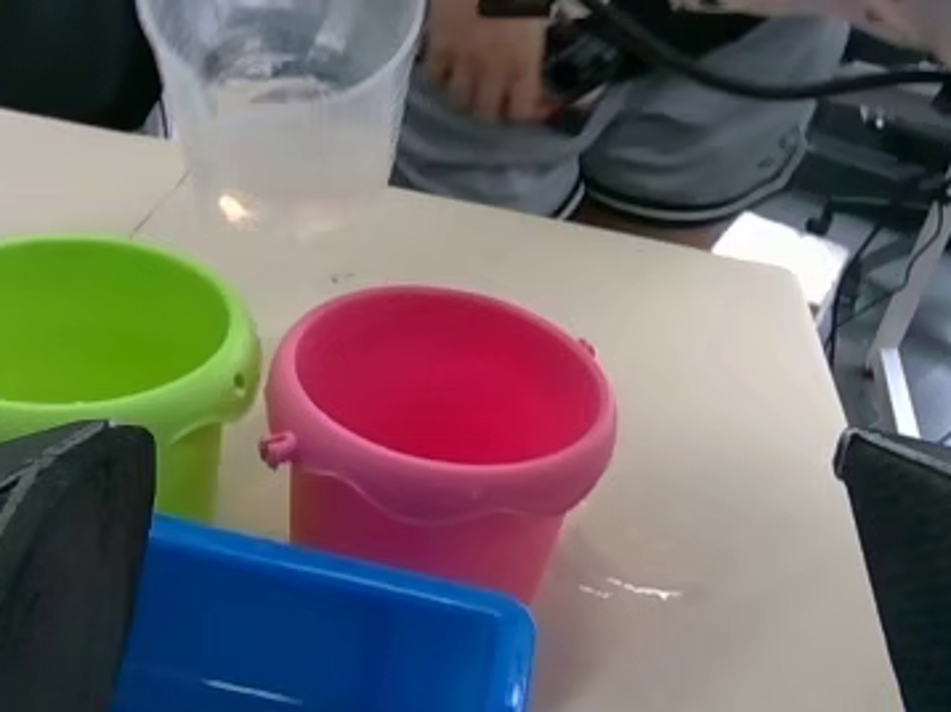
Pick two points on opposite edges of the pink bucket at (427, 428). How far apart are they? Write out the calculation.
Actual span ≈ 10.3 cm
Edges: (266, 388), (601, 472)
Span in pixels = √((601 - 266)² + (472 - 388)²) = 345 px
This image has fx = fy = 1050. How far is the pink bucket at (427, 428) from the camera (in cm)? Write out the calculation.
Depth = focal length · actual span / span in pixels = 1050 · 10.3 / 345 = 31.3 cm
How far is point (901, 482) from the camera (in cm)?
9.1
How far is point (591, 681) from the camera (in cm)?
36.7
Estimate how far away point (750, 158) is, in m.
0.92
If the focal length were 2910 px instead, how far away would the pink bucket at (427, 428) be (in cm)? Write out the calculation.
Depth = focal length · actual span / span in pixels = 2910 · 10.3 / 345 = 86.9 cm
